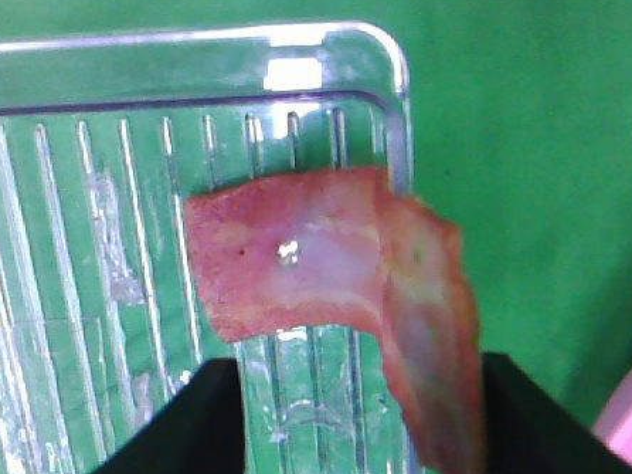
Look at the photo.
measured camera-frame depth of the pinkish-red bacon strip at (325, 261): 18.4 cm.
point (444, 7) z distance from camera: 16.5 cm.
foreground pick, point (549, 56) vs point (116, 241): Point (549, 56).
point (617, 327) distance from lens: 18.4 cm.
